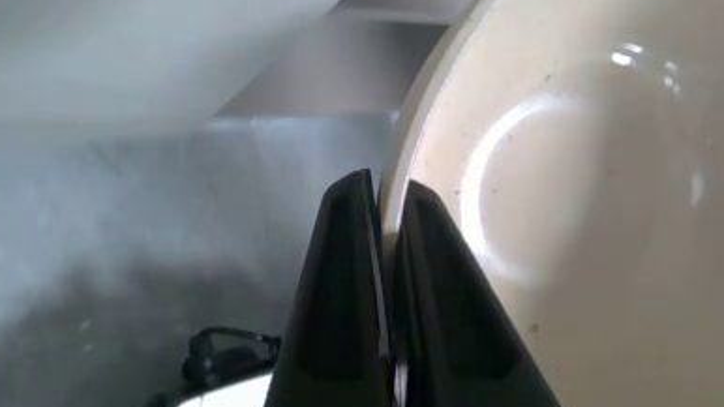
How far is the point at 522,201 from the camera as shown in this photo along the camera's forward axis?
16.4cm

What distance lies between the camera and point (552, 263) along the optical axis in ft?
0.551

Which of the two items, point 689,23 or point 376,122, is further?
point 376,122

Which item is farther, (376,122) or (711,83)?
(376,122)

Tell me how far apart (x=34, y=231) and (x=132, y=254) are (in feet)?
0.377

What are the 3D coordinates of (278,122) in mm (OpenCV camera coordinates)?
(-121, -116, 883)

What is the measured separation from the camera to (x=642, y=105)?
0.164m

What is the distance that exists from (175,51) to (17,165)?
378mm

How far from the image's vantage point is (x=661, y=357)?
16.6 cm

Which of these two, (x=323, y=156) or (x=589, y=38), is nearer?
(x=589, y=38)

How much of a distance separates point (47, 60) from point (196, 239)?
0.430 m

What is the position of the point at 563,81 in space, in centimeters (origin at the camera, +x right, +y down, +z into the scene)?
(5.0, -3.1, 15.7)

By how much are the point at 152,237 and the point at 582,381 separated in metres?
0.691

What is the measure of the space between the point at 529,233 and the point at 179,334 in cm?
69.4

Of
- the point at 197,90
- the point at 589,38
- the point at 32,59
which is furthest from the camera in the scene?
the point at 197,90

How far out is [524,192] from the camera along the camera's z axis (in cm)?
16.3

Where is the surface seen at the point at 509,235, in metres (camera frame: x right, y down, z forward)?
(0.039, 0.008, 0.164)

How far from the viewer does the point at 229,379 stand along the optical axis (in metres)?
0.565

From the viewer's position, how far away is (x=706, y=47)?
155 millimetres

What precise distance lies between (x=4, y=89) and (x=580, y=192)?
0.420m

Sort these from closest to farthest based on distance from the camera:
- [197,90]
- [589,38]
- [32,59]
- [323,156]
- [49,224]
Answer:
[589,38] → [32,59] → [197,90] → [49,224] → [323,156]

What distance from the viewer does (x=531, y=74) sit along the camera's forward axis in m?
0.151

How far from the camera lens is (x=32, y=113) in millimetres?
500
